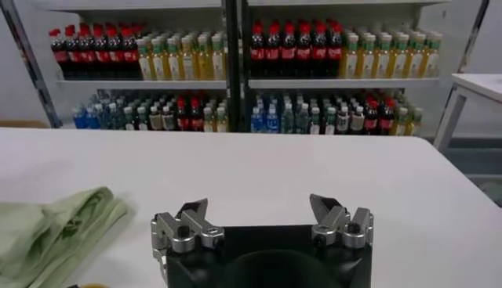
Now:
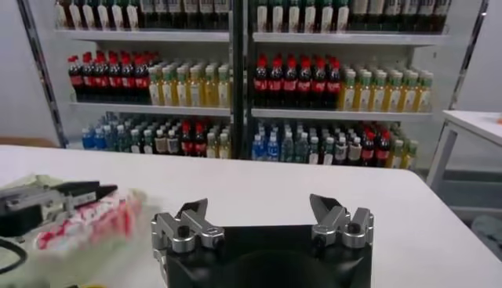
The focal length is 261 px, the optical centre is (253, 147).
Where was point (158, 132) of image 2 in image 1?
[153, 109]
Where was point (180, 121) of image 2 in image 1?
[174, 97]
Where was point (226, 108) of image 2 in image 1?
[221, 80]
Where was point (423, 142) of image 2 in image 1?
[428, 109]
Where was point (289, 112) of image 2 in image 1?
[289, 82]
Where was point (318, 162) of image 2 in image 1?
[320, 133]
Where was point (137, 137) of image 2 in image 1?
[131, 115]
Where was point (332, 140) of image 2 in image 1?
[333, 110]
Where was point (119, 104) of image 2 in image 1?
[109, 80]
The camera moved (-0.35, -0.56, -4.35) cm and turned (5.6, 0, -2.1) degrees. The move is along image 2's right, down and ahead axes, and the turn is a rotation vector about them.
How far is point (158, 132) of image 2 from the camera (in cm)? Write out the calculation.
Match in image 1: (153, 109)
Lens distortion: small
Corrected for the turn = (153, 109) rotated by (-5.6, 0, 2.1) degrees = (155, 131)
Shift in x = 155 − 158 = -3 px, too small to triangulate
Depth ≈ 141.8 cm
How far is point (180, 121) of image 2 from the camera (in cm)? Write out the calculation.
Match in image 1: (174, 97)
Lens distortion: small
Corrected for the turn = (174, 97) rotated by (-5.6, 0, 2.1) degrees = (177, 120)
Shift in x = 177 − 180 = -3 px, too small to triangulate
Depth ≈ 157.8 cm
